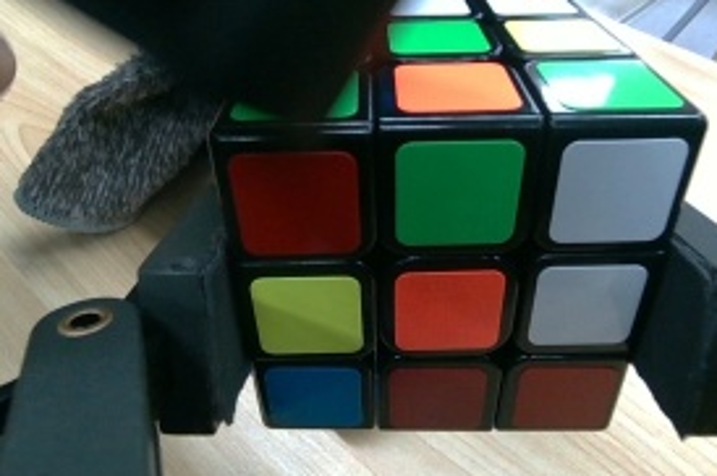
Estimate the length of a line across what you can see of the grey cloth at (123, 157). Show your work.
Actual size ≈ 4.6 cm
Opposite edges: (60, 116), (165, 185)
Size in the image = sqrt((165 - 60)^2 + (185 - 116)^2) = 126 px
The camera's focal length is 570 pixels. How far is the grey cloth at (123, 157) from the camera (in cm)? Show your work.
Distance = focal length * actual size / size in the image = 570 * 4.6 / 126 = 20.8 cm
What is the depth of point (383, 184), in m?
0.07
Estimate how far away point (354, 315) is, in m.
0.08
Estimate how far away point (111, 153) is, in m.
0.22
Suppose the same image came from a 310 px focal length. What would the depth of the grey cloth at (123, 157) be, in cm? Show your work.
Distance = focal length * actual size / size in the image = 310 * 4.6 / 126 = 11.3 cm
